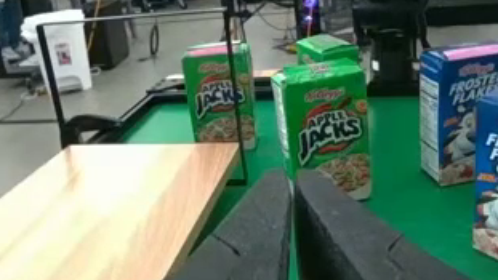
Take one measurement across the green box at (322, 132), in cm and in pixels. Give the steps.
Real size: about 7.7 cm
Edge pixels: (279, 138), (368, 127)
Size in the image = sqrt((368 - 279)^2 + (138 - 127)^2) = 90 px
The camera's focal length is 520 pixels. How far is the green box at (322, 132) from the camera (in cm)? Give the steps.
Distance = focal length * real size / size in the image = 520 * 7.7 / 90 = 44.5 cm
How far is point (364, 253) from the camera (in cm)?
6.9
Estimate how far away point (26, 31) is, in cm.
389.7
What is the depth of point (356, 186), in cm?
46.2
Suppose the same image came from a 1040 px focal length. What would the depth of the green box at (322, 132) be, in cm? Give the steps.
Distance = focal length * real size / size in the image = 1040 * 7.7 / 90 = 89.0 cm
